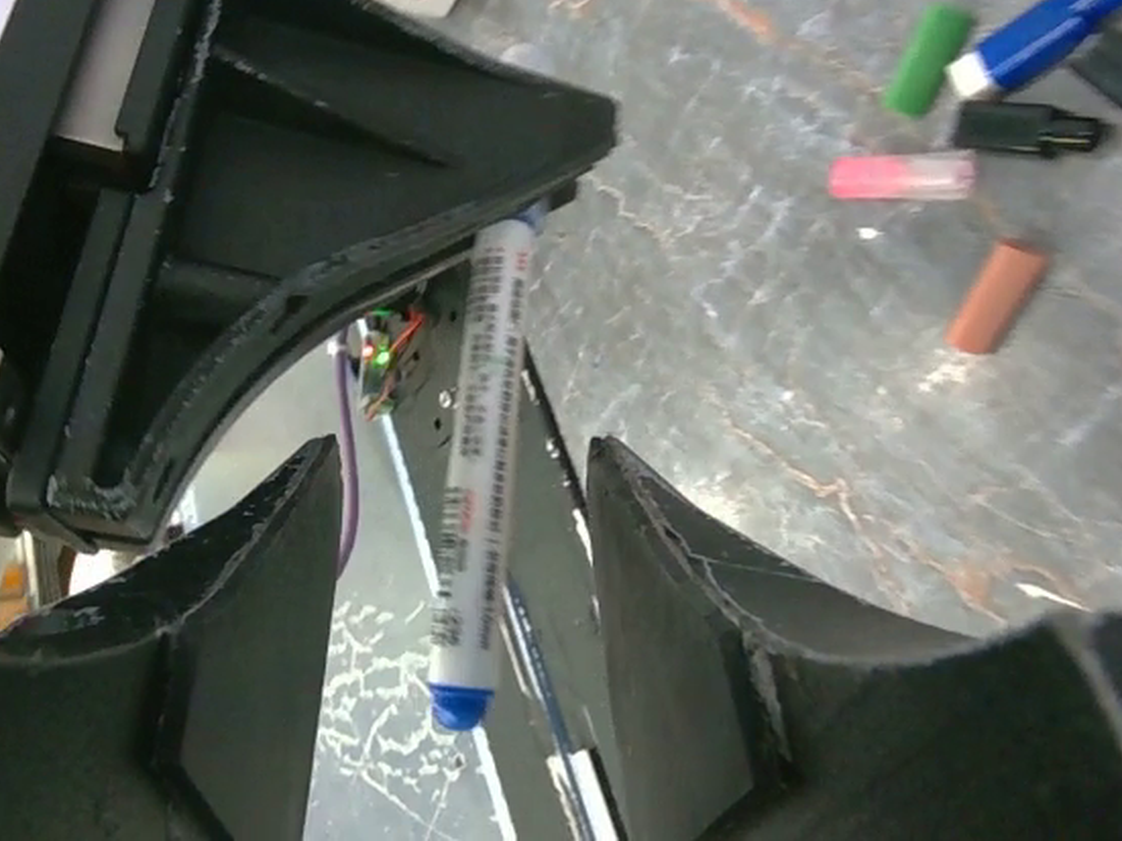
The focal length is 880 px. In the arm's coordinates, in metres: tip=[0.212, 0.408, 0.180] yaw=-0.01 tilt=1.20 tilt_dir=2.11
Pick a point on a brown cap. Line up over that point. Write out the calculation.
Brown cap: pixel (1015, 265)
Going straight down, the gripper lands at: (464, 454)
Error right in the image ≈ 0.024 m
Error up in the image ≈ 0.043 m
Image right, in the arm's axes = (cos(yaw), sin(yaw)) = (cos(-0.01), sin(-0.01)) = (1.000, -0.010)
Image up, in the arm's axes = (-sin(yaw), cos(yaw)) = (0.010, 1.000)
Move = error right × image right + error up × image up = 0.024 × (1.000, -0.010) + 0.043 × (0.010, 1.000) = (0.024, 0.043) m
New position = tip + move = (0.212, 0.408) + (0.024, 0.043) = (0.236, 0.451) m
Distance to move = √(0.024² + 0.043²) = 0.049 m
Lined up before the move (within 0.02 m)? 0.049 ≥ 0.02, so no
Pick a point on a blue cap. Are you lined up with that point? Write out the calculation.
Blue cap: pixel (457, 703)
Going straight down, the gripper lands at: (464, 454)
Error right in the image ≈ 0.005 m
Error up in the image ≈ -0.039 m
Image right, in the arm's axes = (cos(yaw), sin(yaw)) = (cos(-0.01), sin(-0.01)) = (1.000, -0.010)
Image up, in the arm's axes = (-sin(yaw), cos(yaw)) = (0.010, 1.000)
Move = error right × image right + error up × image up = 0.005 × (1.000, -0.010) + (-0.039) × (0.010, 1.000) = (0.005, -0.039) m
New position = tip + move = (0.212, 0.408) + (0.005, -0.039) = (0.217, 0.369) m
Distance to move = √(0.005² + (-0.039)²) = 0.039 m
Lined up (within 0.02 m)? 0.039 ≥ 0.02, so no
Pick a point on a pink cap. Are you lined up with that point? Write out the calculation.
Pink cap: pixel (870, 178)
Going straight down, the gripper lands at: (464, 454)
Error right in the image ≈ -0.015 m (measured in the arm's xy plane; from this camera angle, the point appears right of the landing spot)
Error up in the image ≈ 0.074 m
Image right, in the arm's axes = (cos(yaw), sin(yaw)) = (cos(-0.01), sin(-0.01)) = (1.000, -0.010)
Image up, in the arm's axes = (-sin(yaw), cos(yaw)) = (0.010, 1.000)
Move = error right × image right + error up × image up = -0.015 × (1.000, -0.010) + 0.074 × (0.010, 1.000) = (-0.014, 0.074) m
New position = tip + move = (0.212, 0.408) + (-0.014, 0.074) = (0.198, 0.482) m
Distance to move = √((-0.014)² + 0.074²) = 0.075 m
Lined up (within 0.02 m)? 0.075 ≥ 0.02, so no
